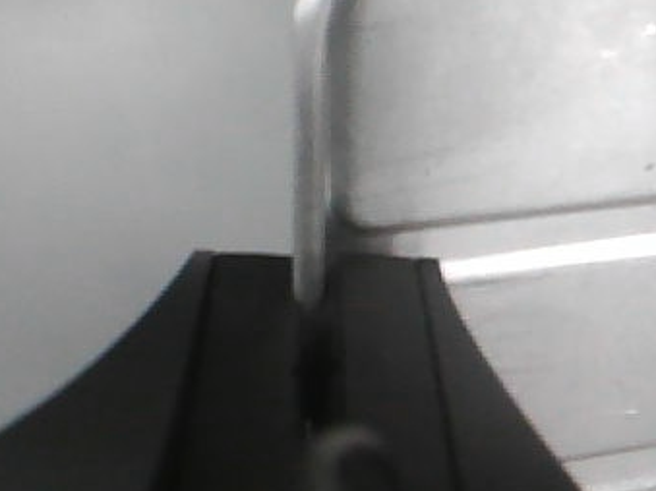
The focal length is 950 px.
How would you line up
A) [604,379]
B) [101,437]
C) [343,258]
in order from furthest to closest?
[604,379]
[343,258]
[101,437]

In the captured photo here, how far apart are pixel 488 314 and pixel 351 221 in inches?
1.22

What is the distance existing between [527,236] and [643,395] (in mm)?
37

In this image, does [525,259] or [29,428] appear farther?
[525,259]

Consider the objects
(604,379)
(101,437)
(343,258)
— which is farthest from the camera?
(604,379)

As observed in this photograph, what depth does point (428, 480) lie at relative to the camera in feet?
0.27

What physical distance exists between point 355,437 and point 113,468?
2.2 cm

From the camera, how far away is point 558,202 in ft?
0.52

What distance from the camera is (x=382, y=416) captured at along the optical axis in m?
0.09

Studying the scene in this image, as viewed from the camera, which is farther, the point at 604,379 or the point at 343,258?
the point at 604,379

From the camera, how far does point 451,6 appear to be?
5.65 inches

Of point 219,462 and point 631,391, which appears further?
point 631,391

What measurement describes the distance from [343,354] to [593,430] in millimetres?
88

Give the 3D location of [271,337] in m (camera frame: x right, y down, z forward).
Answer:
(-0.006, 0.010, 0.103)

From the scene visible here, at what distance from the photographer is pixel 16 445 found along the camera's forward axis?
7.7 centimetres

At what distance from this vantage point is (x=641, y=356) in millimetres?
169

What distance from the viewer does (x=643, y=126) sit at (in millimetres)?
158

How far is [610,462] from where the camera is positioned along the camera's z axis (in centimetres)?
17.2

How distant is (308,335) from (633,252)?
78 mm

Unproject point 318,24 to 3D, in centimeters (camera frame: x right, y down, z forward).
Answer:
(-0.1, -3.0, 12.6)

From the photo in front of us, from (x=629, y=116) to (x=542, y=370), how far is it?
0.147 feet

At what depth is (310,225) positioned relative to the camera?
12.2cm

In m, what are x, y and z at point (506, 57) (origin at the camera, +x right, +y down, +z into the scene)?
(0.028, -0.029, 0.148)
